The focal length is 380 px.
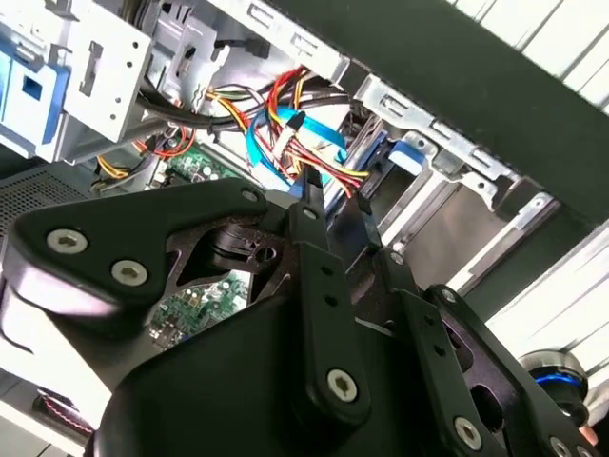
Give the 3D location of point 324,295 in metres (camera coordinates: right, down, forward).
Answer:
(0.005, 0.015, 0.084)

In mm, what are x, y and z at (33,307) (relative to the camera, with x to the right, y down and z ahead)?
(-48, 14, 66)

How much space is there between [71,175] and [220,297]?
204mm

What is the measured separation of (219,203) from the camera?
0.331ft

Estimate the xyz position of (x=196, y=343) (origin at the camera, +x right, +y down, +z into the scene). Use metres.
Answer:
(-0.019, 0.021, 0.068)

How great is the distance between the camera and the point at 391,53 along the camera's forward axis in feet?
0.502

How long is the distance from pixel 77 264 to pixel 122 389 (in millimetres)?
23

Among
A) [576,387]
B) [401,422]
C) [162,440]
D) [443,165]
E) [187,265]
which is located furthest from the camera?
[576,387]

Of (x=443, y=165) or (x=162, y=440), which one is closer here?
(x=162, y=440)

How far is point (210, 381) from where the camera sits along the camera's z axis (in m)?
0.062

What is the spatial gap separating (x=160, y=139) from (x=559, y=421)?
35.0 centimetres

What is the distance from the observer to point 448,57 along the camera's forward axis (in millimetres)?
150

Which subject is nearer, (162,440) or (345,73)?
(162,440)

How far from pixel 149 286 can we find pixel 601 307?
44.5cm

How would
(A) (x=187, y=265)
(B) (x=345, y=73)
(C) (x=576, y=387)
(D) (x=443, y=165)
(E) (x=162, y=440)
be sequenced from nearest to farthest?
(E) (x=162, y=440)
(A) (x=187, y=265)
(B) (x=345, y=73)
(D) (x=443, y=165)
(C) (x=576, y=387)

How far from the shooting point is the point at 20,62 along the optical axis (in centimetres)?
19.1

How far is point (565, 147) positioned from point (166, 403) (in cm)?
17.3

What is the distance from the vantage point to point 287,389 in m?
0.068

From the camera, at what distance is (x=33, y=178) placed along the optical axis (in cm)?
35.7

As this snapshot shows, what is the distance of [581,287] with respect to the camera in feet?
1.191

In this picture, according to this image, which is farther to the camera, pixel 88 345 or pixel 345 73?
pixel 345 73

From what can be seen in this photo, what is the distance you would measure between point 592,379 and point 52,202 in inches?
22.94

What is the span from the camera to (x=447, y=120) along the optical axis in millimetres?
160
